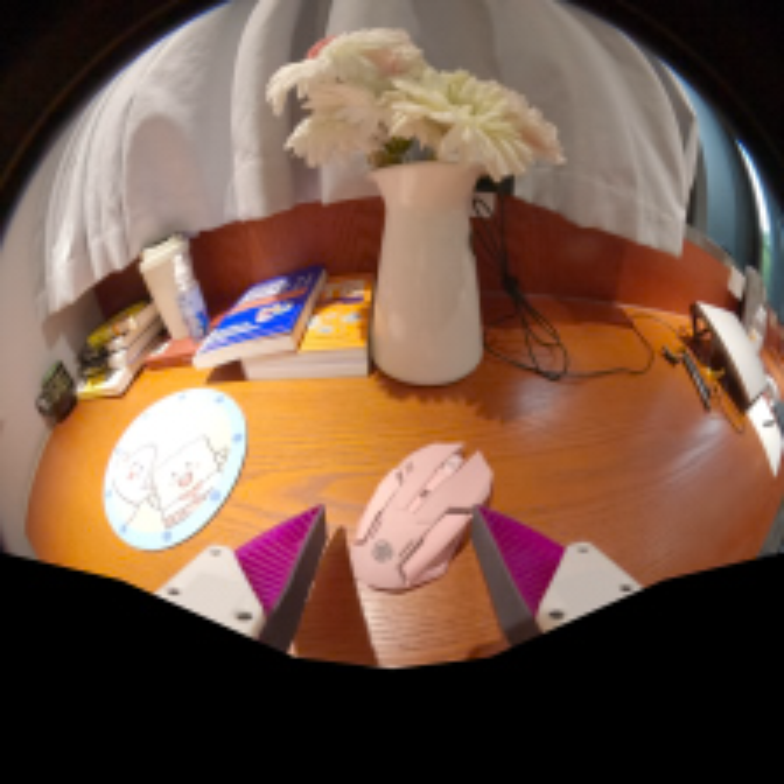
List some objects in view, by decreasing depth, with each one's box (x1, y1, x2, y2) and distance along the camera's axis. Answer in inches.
yellow book: [242, 273, 374, 378]; 13.6 in
blue book: [192, 266, 326, 368]; 13.5 in
white vase: [371, 161, 483, 385]; 11.0 in
round cartoon coaster: [105, 388, 245, 550]; 10.0 in
white artificial flower: [284, 112, 378, 168]; 6.8 in
pink computer mouse: [350, 444, 494, 592]; 6.6 in

